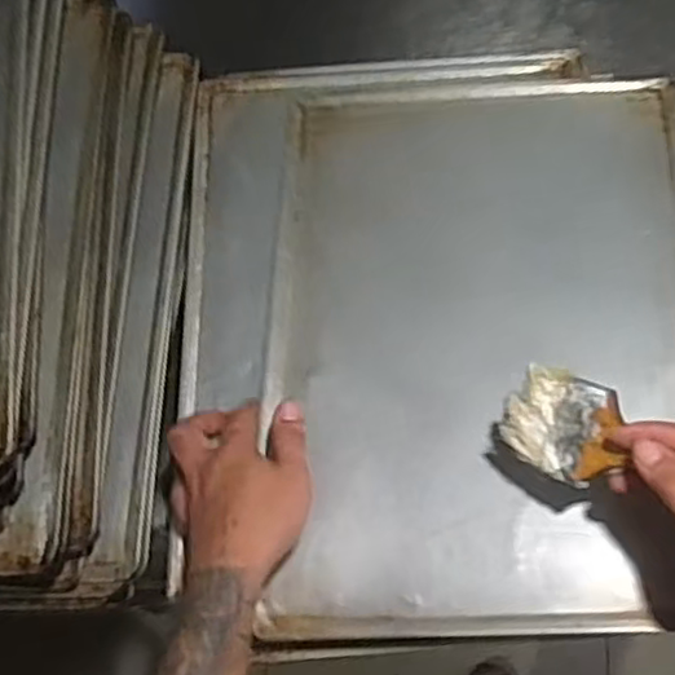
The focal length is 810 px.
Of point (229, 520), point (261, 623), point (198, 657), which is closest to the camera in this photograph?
point (198, 657)

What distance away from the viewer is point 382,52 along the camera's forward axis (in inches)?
33.46

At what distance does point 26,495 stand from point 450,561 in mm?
290

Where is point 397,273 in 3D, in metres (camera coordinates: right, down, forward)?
(0.052, -0.050, 0.660)

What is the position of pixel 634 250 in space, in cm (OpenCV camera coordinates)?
(23.1, -6.8, 60.3)

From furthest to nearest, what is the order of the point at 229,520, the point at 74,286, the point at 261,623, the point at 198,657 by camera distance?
the point at 74,286
the point at 261,623
the point at 229,520
the point at 198,657

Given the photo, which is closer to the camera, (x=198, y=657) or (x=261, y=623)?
(x=198, y=657)

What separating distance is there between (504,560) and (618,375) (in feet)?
0.53

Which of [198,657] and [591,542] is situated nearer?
[198,657]

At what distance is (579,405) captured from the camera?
0.50 m

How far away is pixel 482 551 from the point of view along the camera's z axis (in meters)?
0.56

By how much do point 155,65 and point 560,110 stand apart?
14.02 inches

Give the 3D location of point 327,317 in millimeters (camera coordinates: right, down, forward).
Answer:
(-3, -14, 660)

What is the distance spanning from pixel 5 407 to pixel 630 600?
0.41 meters

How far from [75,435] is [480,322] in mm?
305

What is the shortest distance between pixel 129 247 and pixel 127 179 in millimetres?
61

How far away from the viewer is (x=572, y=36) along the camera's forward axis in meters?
0.78

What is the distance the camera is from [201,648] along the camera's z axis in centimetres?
45.9

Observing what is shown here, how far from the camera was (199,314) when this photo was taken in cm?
70.7

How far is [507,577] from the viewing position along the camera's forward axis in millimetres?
548

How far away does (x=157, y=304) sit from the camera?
0.70 m

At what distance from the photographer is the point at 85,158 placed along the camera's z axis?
68.8 centimetres
